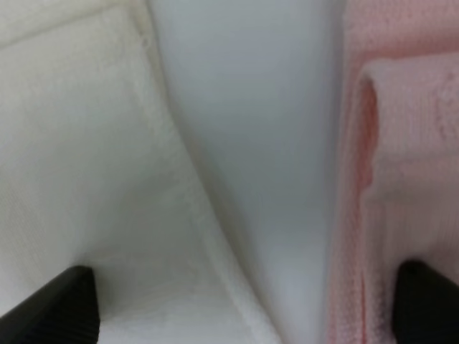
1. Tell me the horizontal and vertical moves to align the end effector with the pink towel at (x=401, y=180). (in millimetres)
Right by 36 millimetres and up by 35 millimetres.
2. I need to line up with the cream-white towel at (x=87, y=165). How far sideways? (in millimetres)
Left by 41 millimetres.
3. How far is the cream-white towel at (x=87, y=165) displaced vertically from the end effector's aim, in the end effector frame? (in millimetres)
Up by 34 millimetres.
